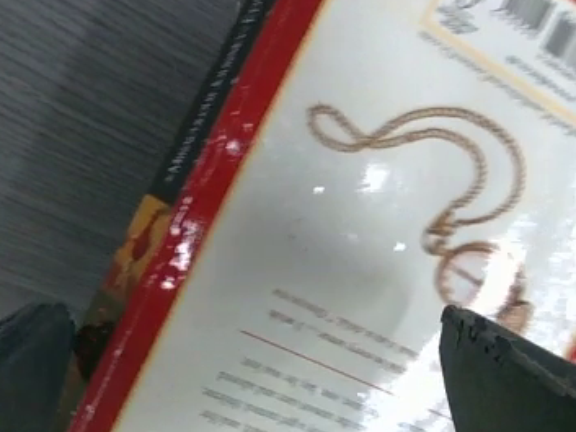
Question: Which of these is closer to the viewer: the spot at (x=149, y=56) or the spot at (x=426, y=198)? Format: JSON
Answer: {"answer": "spot at (x=426, y=198)"}

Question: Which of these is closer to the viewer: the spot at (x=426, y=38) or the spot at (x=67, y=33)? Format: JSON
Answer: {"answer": "spot at (x=426, y=38)"}

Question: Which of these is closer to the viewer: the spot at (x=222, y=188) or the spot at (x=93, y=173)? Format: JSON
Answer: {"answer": "spot at (x=222, y=188)"}

